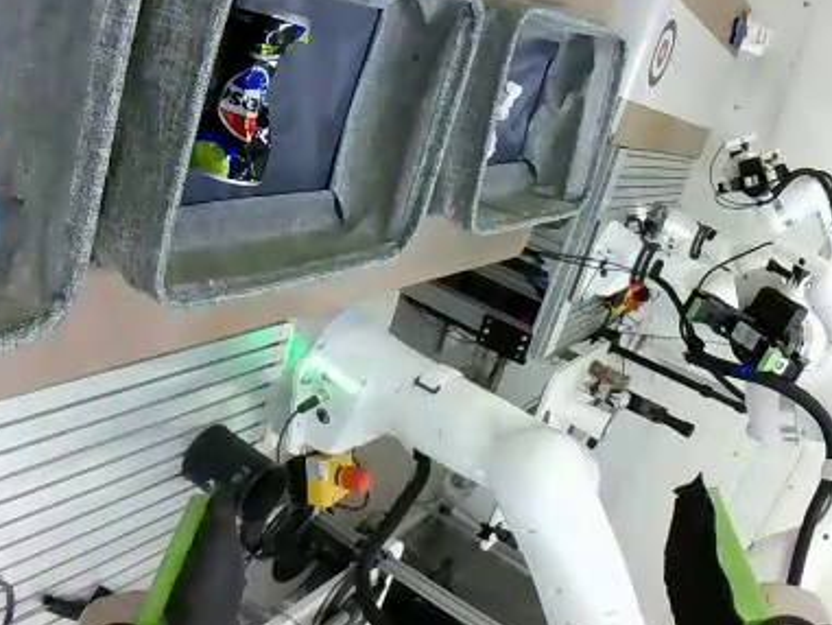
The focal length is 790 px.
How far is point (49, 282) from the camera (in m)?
0.369
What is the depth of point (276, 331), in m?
0.937
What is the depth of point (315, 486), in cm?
109.6
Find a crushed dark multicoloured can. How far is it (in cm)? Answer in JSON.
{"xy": [234, 123], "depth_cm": 47.0}
